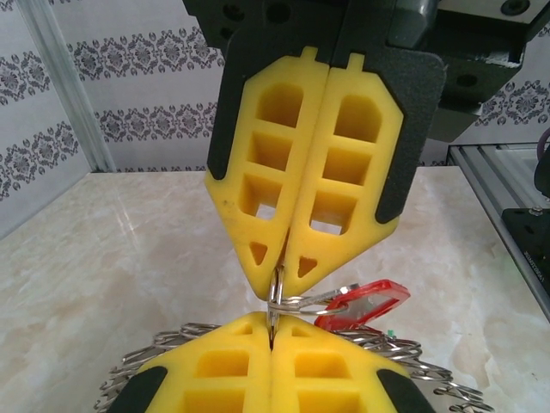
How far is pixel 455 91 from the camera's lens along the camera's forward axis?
0.110 m

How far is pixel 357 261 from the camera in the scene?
0.387 meters

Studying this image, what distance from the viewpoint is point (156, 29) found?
601 mm

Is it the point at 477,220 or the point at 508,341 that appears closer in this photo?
the point at 508,341

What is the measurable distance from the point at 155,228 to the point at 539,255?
477 millimetres

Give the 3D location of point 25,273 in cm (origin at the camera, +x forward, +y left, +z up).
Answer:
(44.7, 32.6, -8.5)

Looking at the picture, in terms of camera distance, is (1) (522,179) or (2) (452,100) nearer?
(2) (452,100)

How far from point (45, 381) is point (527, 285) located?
18.42 inches

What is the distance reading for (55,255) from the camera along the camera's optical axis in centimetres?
47.1

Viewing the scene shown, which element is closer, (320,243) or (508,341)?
(320,243)

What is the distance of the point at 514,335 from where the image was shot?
11.27 inches

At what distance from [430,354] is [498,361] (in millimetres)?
51

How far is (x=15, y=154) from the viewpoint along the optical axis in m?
0.589

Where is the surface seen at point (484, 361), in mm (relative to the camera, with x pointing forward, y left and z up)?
(271, -174, -123)

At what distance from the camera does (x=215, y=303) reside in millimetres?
362

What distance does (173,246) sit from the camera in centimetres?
45.7

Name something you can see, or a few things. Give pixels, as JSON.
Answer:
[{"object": "red-headed key", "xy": [371, 303]}]

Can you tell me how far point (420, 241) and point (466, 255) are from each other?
5.0 cm
